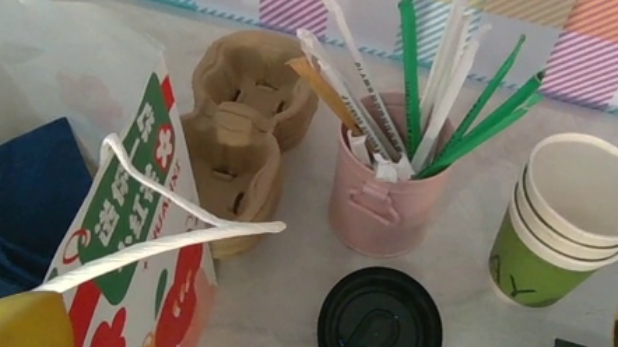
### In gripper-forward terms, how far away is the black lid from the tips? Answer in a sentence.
Measured along the approach axis, the fingertips are short of the black lid by 234 mm.

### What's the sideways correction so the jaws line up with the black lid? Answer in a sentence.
Compared with the fingertips, the black lid sits off to the side by 31 mm right.

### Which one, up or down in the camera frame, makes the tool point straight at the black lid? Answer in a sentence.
As shown by the wrist cam, the gripper reaches the black lid in aim by moving down.

